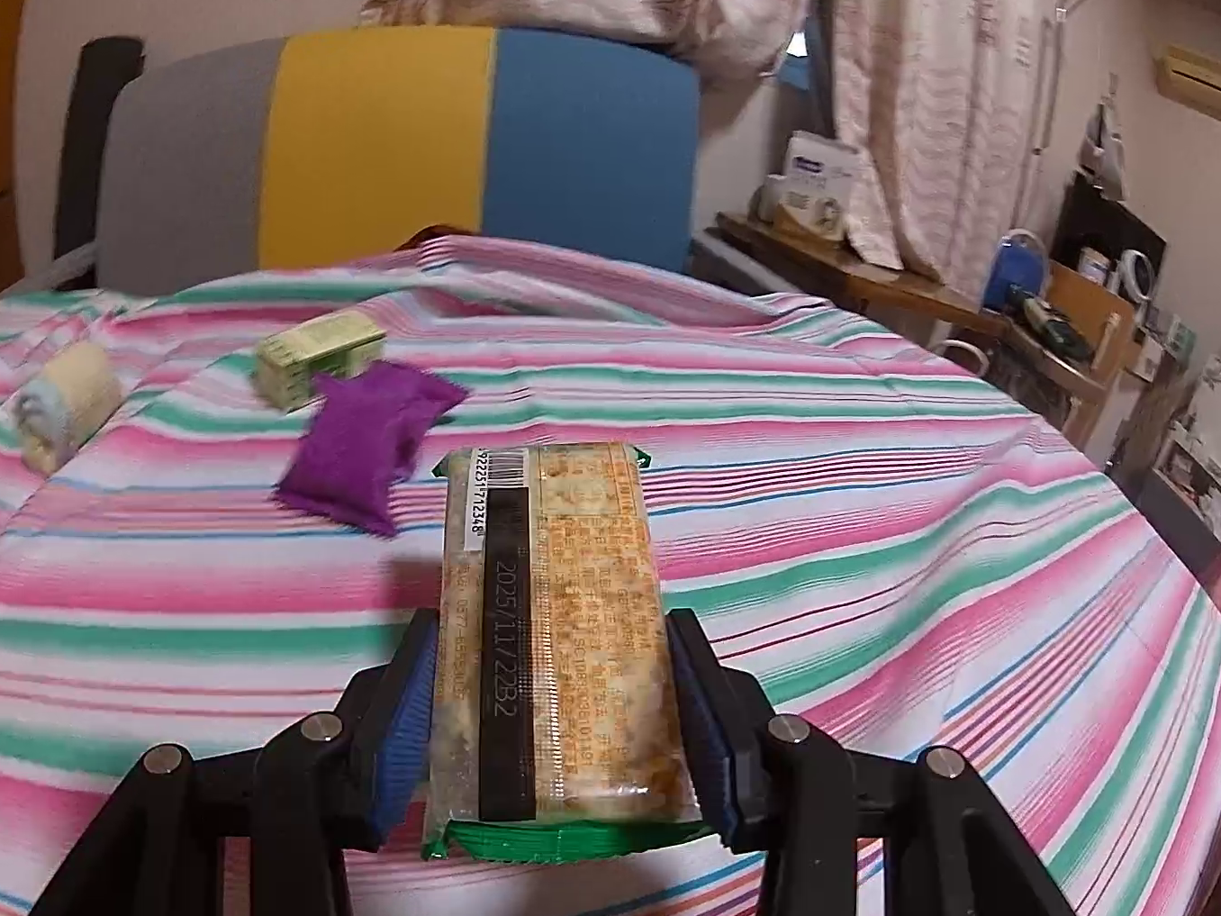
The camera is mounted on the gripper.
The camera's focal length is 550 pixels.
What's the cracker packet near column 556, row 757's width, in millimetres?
46 mm
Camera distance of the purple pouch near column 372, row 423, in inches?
8.0 in
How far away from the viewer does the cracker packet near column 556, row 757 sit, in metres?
0.092 m
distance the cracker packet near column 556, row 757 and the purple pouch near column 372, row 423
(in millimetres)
150 mm
